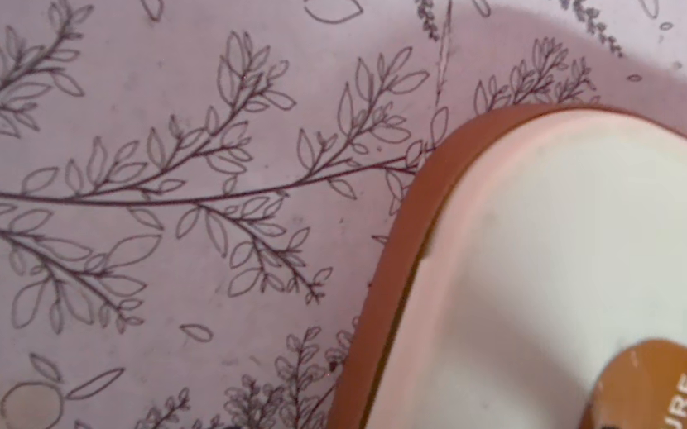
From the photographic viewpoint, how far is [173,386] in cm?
10.7

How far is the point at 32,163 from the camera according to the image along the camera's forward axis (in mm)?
95

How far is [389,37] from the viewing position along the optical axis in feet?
0.323

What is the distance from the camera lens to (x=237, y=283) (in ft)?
0.342

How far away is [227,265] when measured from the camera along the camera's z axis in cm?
10.3

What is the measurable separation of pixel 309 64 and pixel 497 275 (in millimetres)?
46

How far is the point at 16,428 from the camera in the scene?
0.104 m

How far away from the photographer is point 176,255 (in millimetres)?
101

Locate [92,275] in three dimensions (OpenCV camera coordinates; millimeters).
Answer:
(-40, 8, 100)

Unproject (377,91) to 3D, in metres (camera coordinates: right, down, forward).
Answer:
(0.006, -0.021, 0.100)

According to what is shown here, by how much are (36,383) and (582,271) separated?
9.0cm

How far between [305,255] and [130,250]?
29mm

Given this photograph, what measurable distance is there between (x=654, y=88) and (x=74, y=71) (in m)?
0.109

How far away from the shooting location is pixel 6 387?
0.335ft

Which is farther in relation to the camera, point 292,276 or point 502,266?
point 292,276

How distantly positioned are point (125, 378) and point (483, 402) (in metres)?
0.060

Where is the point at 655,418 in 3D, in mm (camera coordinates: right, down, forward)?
(57, 35, 99)

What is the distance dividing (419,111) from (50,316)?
2.71 inches

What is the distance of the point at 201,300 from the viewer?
0.104 m
